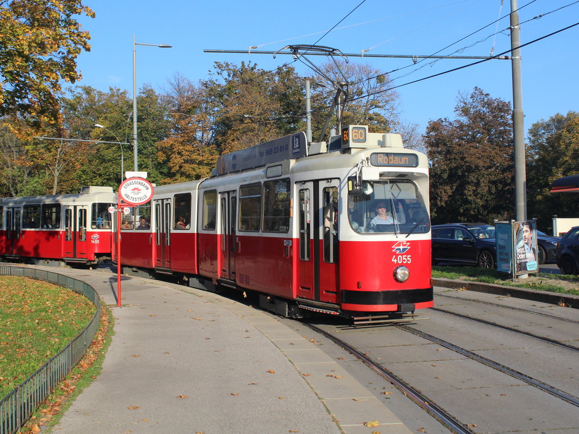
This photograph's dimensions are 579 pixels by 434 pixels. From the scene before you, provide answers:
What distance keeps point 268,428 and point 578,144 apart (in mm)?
41178

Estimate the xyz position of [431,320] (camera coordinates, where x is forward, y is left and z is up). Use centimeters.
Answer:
(1178, -282, -205)

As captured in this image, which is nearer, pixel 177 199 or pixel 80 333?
pixel 80 333

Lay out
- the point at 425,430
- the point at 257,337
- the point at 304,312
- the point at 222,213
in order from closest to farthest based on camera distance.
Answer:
1. the point at 425,430
2. the point at 257,337
3. the point at 304,312
4. the point at 222,213

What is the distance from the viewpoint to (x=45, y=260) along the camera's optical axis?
98.6 ft

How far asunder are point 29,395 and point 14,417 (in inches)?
16.7

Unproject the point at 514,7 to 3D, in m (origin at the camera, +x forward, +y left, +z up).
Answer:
(16.25, -6.13, 5.74)

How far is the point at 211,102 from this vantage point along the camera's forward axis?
54.2 metres

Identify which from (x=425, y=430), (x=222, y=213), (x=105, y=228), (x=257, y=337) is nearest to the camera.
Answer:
(x=425, y=430)

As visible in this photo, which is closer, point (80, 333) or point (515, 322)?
point (80, 333)

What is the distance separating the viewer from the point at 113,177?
60.7 metres

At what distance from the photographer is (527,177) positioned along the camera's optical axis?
44.7 meters

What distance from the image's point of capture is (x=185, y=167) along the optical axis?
1852 inches

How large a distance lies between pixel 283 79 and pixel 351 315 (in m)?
45.7

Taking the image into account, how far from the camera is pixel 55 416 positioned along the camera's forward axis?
5763mm

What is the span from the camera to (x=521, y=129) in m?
16.3

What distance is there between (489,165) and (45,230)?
27.5m

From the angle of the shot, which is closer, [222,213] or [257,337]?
[257,337]

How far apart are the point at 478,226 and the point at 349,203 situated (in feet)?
43.4

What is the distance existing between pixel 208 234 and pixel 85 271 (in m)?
10.4

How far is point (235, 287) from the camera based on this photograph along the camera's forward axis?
14592 millimetres

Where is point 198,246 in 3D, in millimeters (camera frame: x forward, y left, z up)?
(16596, 2566, -841)

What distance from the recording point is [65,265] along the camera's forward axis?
28894 millimetres
